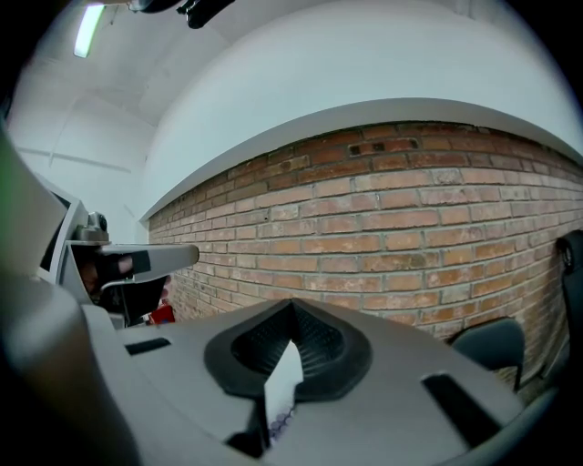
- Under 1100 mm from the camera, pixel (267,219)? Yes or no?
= yes
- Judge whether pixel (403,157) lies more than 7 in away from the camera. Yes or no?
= yes
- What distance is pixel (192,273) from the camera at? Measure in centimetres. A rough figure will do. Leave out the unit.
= 72
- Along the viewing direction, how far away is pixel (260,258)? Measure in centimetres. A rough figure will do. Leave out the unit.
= 50
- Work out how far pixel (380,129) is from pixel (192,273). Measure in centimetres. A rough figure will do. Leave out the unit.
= 113
